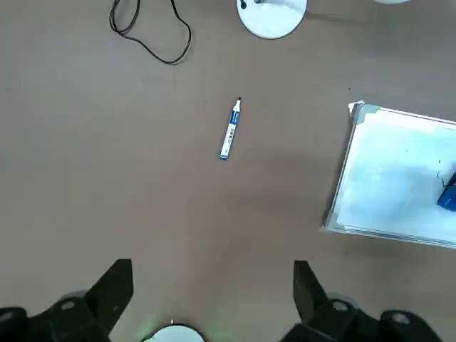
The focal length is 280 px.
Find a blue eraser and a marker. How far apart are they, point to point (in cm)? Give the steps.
Blue eraser: pixel (445, 199), depth ≈ 63.2 cm
Marker: pixel (236, 110), depth ≈ 58.5 cm
Gap across the image ≈ 52.0 cm
Depth gap = 63.2 − 58.5 = 4.7 cm
Straight-line distance = √(gap across the image² + depth gap²) = √(52.0² + 4.7²) = 52.2 cm
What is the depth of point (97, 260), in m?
0.65
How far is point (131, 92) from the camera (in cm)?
57.7
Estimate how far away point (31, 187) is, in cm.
60.9
